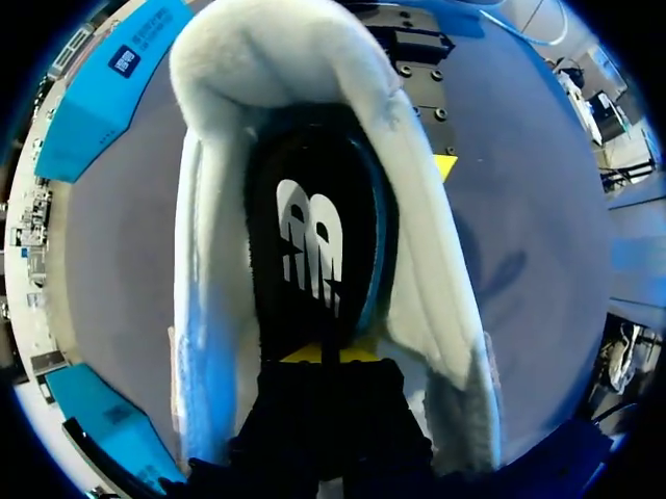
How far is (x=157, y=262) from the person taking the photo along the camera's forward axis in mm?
152

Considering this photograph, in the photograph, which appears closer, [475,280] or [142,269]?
[475,280]

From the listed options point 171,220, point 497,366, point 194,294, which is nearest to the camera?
point 194,294

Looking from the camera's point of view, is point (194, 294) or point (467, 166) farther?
point (467, 166)

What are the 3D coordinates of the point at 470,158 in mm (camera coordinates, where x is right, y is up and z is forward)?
(101, 70, 125)

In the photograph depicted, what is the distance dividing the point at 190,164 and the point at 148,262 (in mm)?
171

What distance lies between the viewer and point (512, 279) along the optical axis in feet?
0.397

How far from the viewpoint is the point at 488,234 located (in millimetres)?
124

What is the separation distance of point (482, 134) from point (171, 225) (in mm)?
266

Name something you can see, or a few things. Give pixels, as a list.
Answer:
- black insole [312,239]

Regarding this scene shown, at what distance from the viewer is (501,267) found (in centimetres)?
12.2

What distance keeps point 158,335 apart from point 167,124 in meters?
0.219

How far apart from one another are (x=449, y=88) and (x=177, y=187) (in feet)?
0.813

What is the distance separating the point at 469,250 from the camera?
4.95 inches

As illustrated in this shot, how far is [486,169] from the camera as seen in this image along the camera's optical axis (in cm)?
12.4

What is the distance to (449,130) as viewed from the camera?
2.75 inches

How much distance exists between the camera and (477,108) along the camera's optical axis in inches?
4.84

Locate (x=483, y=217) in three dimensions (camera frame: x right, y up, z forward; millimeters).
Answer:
(105, 26, 124)
